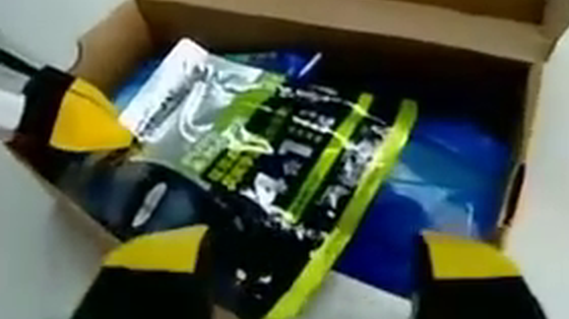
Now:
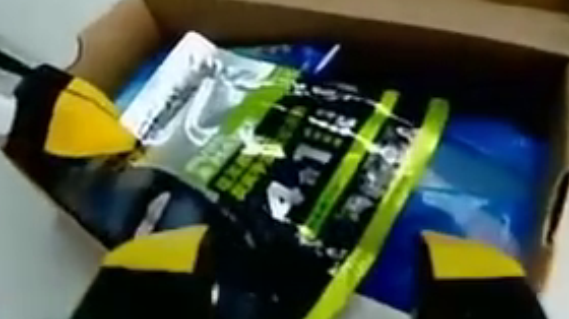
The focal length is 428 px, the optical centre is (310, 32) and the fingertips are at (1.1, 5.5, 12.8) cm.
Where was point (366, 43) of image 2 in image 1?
[346, 51]
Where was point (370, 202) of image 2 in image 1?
[347, 190]
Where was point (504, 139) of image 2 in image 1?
[470, 137]
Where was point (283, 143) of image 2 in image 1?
[269, 139]
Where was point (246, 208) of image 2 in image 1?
[236, 196]
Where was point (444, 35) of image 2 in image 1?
[417, 44]
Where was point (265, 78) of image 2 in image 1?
[253, 81]
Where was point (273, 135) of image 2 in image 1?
[260, 132]
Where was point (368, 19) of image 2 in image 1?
[348, 29]
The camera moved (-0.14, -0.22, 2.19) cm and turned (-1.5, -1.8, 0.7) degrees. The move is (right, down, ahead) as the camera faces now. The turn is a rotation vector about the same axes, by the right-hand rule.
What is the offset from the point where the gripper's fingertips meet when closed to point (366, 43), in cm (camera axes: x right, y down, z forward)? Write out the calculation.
Match in image 1: (346, 51)
Lens distortion: small
With the camera's turn undone = (346, 51) rotated by (1.5, 1.8, -0.7) degrees = (360, 39)
Parallax in x = 360 - 366 = -6 px, too small to triangulate
Depth by eye ~ 21.2 cm
Right of the camera = (x - centre x) * depth / focal length = (366 - 310) * 21.2 / 428 = 2.8 cm
Down from the camera = (y - centre y) * depth / focal length = (43 - 32) * 21.2 / 428 = 0.5 cm
From the fingertips = (right, down, depth) - fingertips = (2.8, 0.5, 21.2) - (1.1, 5.5, 12.8) = (1.7, -5.0, 8.4) cm
Between the fingers? no
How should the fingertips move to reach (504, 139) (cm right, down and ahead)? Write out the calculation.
Match in image 1: (470, 137)
Lens distortion: too large to triangulate
Depth by eye ~ 16.5 cm
Right of the camera ~ 8.3 cm
Down from the camera ~ 4.5 cm
From the fingertips = (right, down, depth) - fingertips = (8.3, 4.5, 16.5) - (1.1, 5.5, 12.8) = (7.2, -1.0, 3.7) cm
Between the fingers? no
